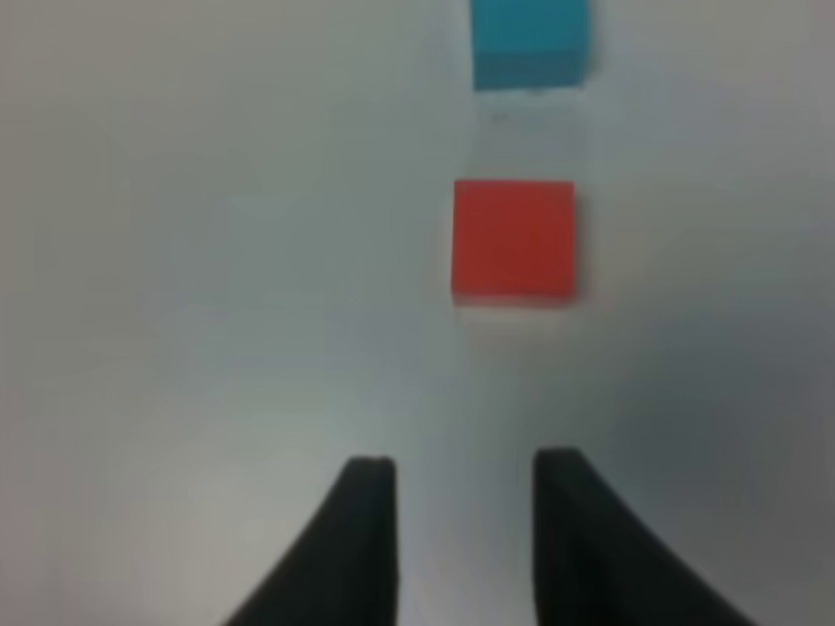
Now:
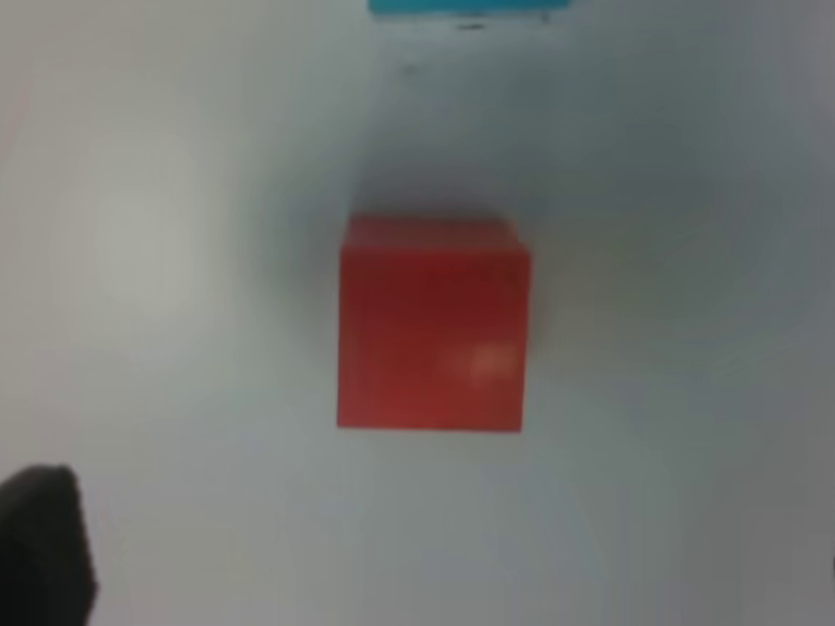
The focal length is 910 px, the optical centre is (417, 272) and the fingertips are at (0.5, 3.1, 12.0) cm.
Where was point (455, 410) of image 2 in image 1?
[528, 276]
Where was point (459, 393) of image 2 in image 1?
[531, 264]
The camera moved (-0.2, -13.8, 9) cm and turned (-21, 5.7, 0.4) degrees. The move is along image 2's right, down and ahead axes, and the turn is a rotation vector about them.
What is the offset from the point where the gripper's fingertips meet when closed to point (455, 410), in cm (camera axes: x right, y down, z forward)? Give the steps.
In image 1: (528, 276)
Lens distortion: small
Without the rotation = (528, 276) rotated by (21, -5.7, -0.4) degrees = (439, -72)
Parallax in y = -72 - 410 = -482 px
Pixels from centre = -72 - 272 = -344 px
Depth = (focal length × move down - pixels from centre × move ahead) / parallax = (910 × (-13.8) - (-344) × 9) / (-482) = (-12558 - (-3096)) / (-482) = -9462 / (-482) = 19.6 cm
Right of the camera = (x - centre x) × depth / focal length = (455 - 417) × 19.6 / 910 = 0.8 cm
Down from the camera = (y - centre y) × depth / focal length = (410 - 272) × 19.6 / 910 = 3.0 cm
Offset = (right, down, depth) - fingertips = (0.8, 3.0, 19.6) - (0.5, 3.1, 12.0) = (0.3, -0.1, 7.6) cm
Would the fingertips close on that exact spot? no
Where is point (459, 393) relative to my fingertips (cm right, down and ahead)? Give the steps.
In image 1: (531, 264)
Lens distortion: small
Without the rotation = (531, 264) rotated by (21, -5.7, -0.4) degrees = (443, -86)
Parallax in y = -86 - 393 = -479 px
Pixels from centre = -86 - 272 = -358 px
Depth = (focal length × move down - pixels from centre × move ahead) / parallax = (910 × (-13.8) - (-358) × 9) / (-479) = (-12558 - (-3222)) / (-479) = -9336 / (-479) = 19.5 cm
Right of the camera = (x - centre x) × depth / focal length = (459 - 417) × 19.5 / 910 = 0.9 cm
Down from the camera = (y - centre y) × depth / focal length = (393 - 272) × 19.5 / 910 = 2.6 cm
Offset = (right, down, depth) - fingertips = (0.9, 2.6, 19.5) - (0.5, 3.1, 12.0) = (0.4, -0.5, 7.5) cm
Would the fingertips close on that exact spot? no
